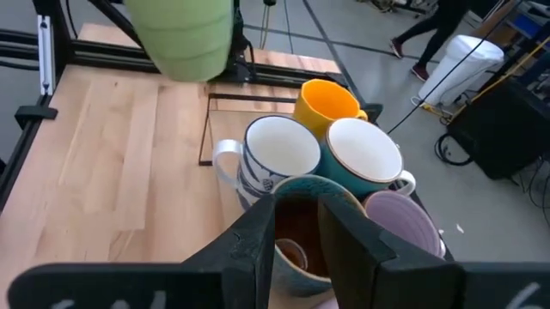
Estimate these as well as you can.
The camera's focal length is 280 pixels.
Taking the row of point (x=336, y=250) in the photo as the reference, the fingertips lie above it.
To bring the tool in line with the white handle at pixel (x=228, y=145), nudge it left.
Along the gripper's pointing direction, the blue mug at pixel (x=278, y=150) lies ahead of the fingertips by 18.0cm.
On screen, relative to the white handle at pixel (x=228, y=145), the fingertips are lower.
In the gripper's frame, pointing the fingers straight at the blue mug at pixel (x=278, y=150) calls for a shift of 0.6cm left and 4.1cm down.
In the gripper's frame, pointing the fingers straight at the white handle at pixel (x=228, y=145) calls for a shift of 5.8cm left and 3.6cm down.
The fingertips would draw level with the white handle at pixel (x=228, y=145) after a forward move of 18.3cm.
